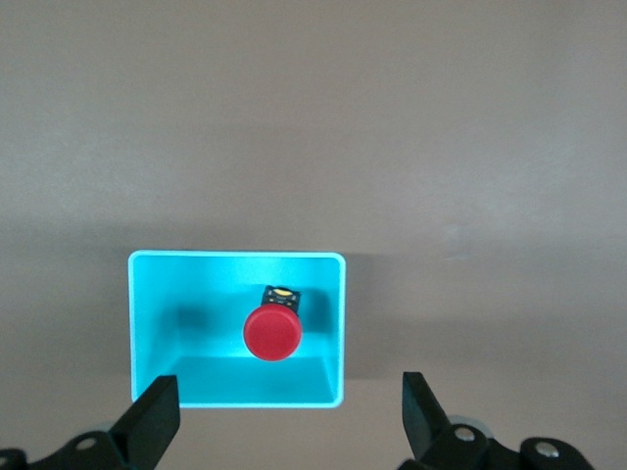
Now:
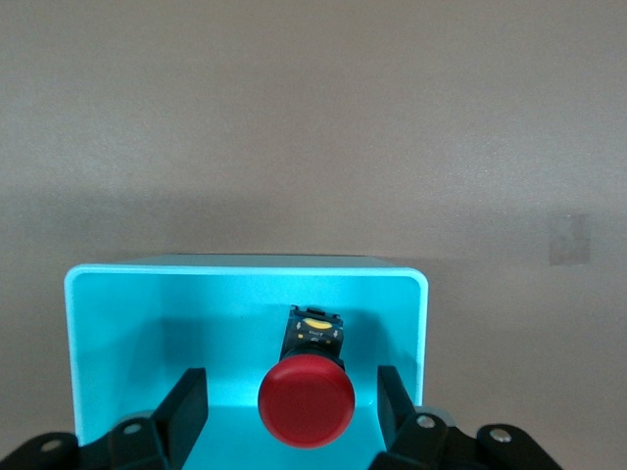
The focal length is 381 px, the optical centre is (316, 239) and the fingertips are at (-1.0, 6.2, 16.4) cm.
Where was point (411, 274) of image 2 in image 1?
[334, 256]
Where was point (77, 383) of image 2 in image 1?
[134, 338]
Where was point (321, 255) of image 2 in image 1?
[287, 249]
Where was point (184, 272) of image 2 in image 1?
[199, 255]
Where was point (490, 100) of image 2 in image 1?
[398, 149]
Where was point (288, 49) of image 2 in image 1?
[266, 114]
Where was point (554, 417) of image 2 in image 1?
[449, 364]
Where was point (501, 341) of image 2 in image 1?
[411, 310]
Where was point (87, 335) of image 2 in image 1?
[140, 298]
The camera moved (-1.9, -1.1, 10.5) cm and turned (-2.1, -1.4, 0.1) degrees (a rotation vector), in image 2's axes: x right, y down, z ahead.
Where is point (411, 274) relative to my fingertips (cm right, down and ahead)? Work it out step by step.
Same point in image 1: (334, 256)
Lens distortion: small
Without the rotation = (334, 256) rotated by (2.1, 1.4, -0.1) degrees = (343, 242)
Shift in x = 343 - 411 = -68 px
Pixels from centre = 343 - 316 = 27 px
Depth = (focal length * move right - pixels from centre * move ahead) / shift = (381 * (-1.9) - 27 * 10.5) / (-68) = (-723.9 - 283.5) / (-68) = -1007.4 / (-68) = 14.8 cm
Right of the camera = (x - centre x) * depth / focal length = (411 - 316) * 14.8 / 381 = 3.7 cm
Down from the camera = (y - centre y) * depth / focal length = (274 - 239) * 14.8 / 381 = 1.4 cm
Offset = (right, down, depth) - fingertips = (3.7, 1.4, 14.8) - (-1.0, 6.2, 16.4) = (4.7, -4.8, -1.6) cm
Between the fingers? no
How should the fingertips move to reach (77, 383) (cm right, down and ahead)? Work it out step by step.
Same point in image 1: (134, 338)
Lens distortion: small
Without the rotation = (134, 338) rotated by (2.1, 1.4, -0.1) degrees = (147, 323)
Shift in x = 147 - 77 = 70 px
Pixels from centre = 147 - 316 = -169 px
Depth = (focal length * move right - pixels from centre * move ahead) / shift = (381 * (-1.9) - (-169) * 10.5) / 70 = (-723.9 - (-1774.5)) / 70 = 1050.6 / 70 = 15.0 cm
Right of the camera = (x - centre x) * depth / focal length = (77 - 316) * 15.0 / 381 = -9.4 cm
Down from the camera = (y - centre y) * depth / focal length = (383 - 239) * 15.0 / 381 = 5.7 cm
Offset = (right, down, depth) - fingertips = (-9.4, 5.7, 15.0) - (-1.0, 6.2, 16.4) = (-8.4, -0.5, -1.4) cm
Between the fingers? no
